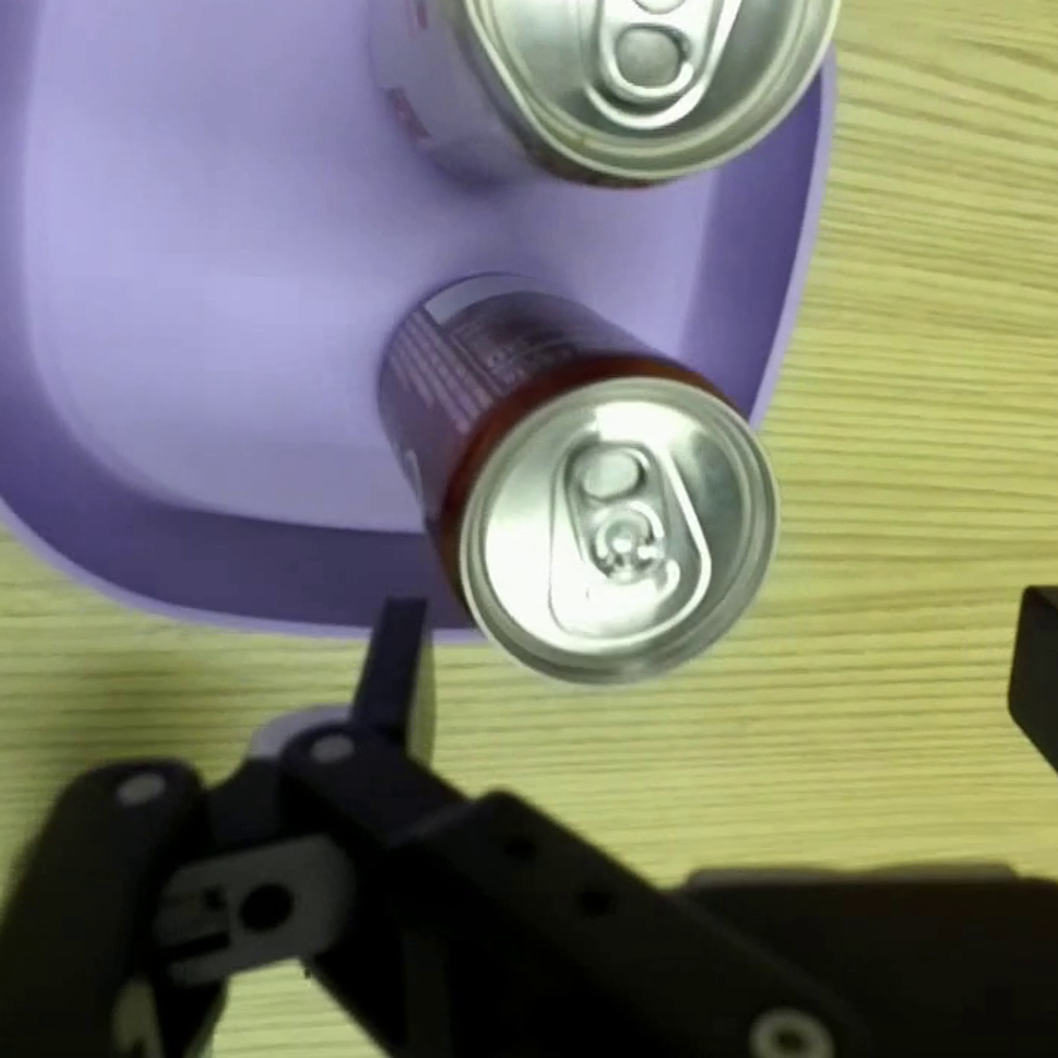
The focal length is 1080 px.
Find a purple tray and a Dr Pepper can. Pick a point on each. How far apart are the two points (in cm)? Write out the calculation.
Purple tray: pixel (193, 224), depth: about 24.1 cm
Dr Pepper can: pixel (580, 456), depth: about 16.8 cm
Offset in the image plane: about 9.9 cm
Depth offset = 24.1 - 16.8 = 7.3 cm
Distance = sqrt(offset in the image plane^2 + depth offset^2) = sqrt(9.9^2 + 7.3^2) = 12.3 cm
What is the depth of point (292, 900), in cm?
10.7
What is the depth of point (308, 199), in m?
0.244
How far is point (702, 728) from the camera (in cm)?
32.3
